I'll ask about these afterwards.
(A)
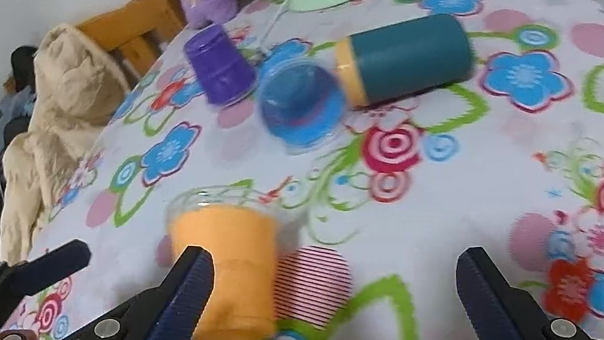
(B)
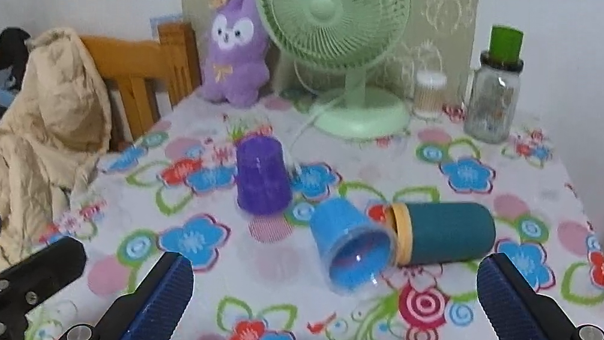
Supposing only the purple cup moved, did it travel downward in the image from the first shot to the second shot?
Yes.
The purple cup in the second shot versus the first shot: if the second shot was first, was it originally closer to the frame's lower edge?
Yes.
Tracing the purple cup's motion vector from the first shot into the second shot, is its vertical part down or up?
Down.
